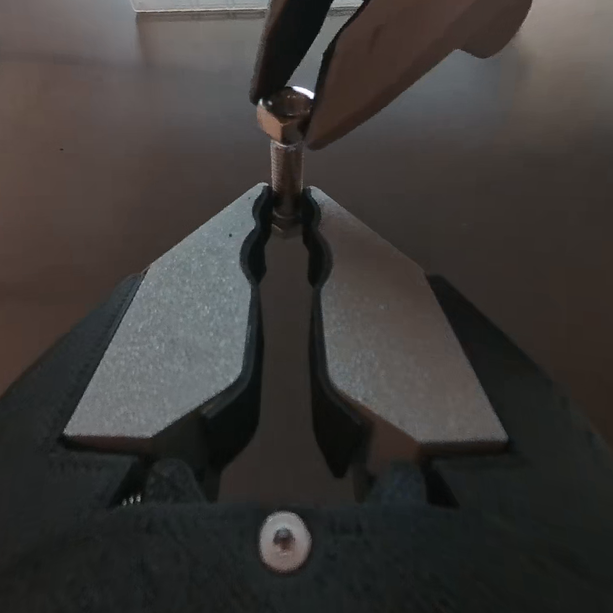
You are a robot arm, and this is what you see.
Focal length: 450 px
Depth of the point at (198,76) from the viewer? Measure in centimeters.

approx. 23.5 centimeters

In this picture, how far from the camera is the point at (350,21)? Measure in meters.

approx. 0.089 meters

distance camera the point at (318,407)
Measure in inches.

approx. 3.2 inches

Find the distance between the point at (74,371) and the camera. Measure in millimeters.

approx. 75 millimeters

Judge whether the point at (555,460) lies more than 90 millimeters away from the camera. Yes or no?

no

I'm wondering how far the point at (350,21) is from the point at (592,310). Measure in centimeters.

approx. 16.1 centimeters

